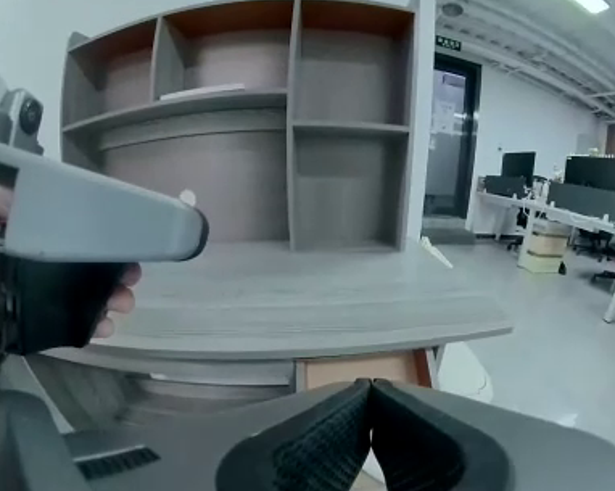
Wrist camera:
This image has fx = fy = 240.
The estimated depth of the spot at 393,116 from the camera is 0.546 m.
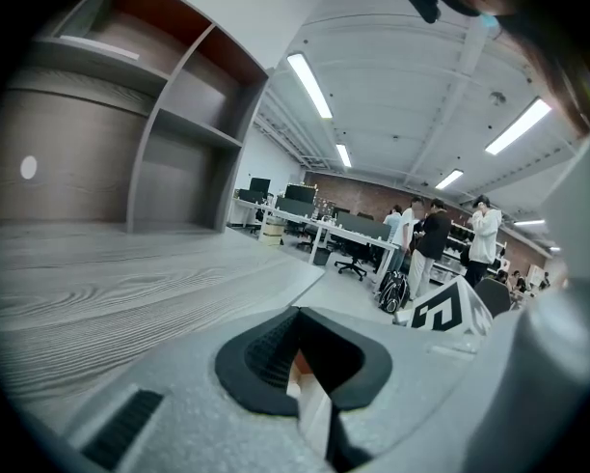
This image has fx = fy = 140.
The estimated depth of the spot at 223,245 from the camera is 0.332 m.
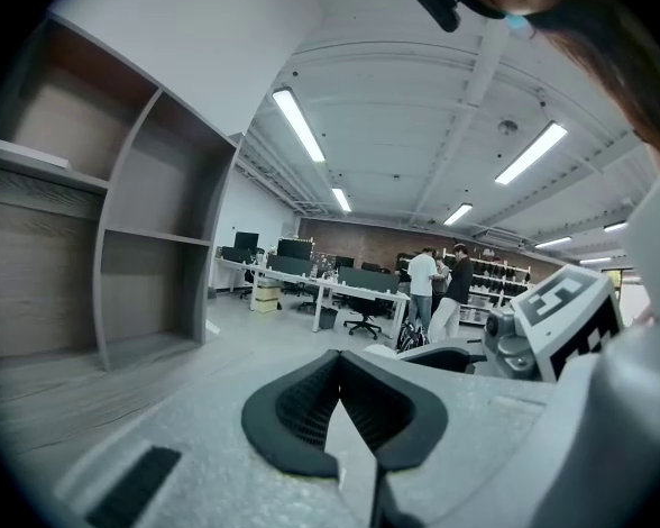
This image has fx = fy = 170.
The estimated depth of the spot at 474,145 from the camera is 1.568 m.
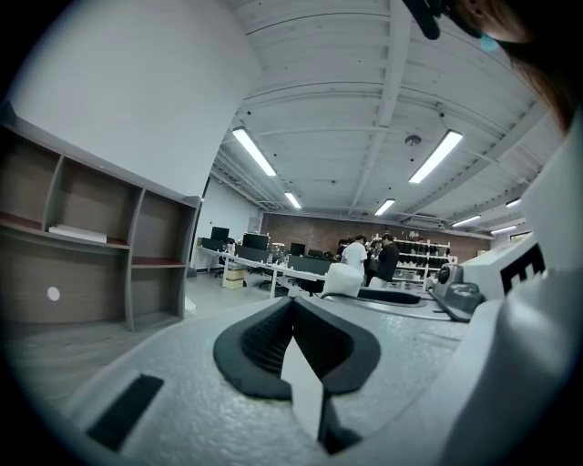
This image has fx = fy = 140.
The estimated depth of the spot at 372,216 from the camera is 4.489 m.
